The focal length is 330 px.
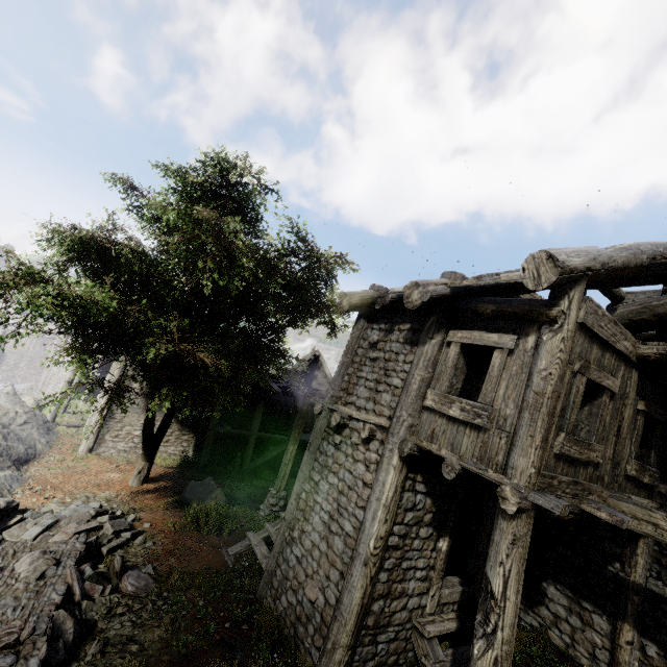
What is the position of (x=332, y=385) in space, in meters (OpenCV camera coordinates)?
(-0.01, 1.34, 8.66)

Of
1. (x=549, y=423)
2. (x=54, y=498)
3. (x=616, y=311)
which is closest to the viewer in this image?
(x=549, y=423)

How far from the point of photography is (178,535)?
34.2 feet

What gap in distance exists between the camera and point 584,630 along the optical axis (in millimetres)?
6902

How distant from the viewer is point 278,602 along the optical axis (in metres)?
7.21

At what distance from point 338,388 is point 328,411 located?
621 mm

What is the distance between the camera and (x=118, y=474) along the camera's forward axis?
14.7m

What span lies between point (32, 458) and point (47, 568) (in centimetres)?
1068

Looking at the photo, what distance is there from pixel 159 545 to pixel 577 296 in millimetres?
11965

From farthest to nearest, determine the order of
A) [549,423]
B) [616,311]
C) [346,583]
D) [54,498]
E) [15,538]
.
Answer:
[54,498] > [15,538] > [616,311] > [346,583] > [549,423]

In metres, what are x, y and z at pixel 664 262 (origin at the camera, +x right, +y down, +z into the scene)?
(6.37, -1.37, 6.42)

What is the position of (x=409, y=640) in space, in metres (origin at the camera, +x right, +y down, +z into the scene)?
(1.43, 5.82, 6.33)

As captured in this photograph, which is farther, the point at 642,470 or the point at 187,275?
the point at 187,275

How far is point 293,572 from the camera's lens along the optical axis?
7262 mm

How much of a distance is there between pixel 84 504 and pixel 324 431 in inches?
330

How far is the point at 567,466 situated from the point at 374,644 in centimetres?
454

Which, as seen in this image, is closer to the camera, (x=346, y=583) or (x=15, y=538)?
(x=346, y=583)

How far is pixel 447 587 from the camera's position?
7020 mm

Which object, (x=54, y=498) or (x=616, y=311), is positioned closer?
(x=616, y=311)

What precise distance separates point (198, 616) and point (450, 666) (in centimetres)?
502

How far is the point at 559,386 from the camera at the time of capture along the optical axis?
471 centimetres

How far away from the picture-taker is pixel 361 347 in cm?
858

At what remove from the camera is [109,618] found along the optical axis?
6.73 metres
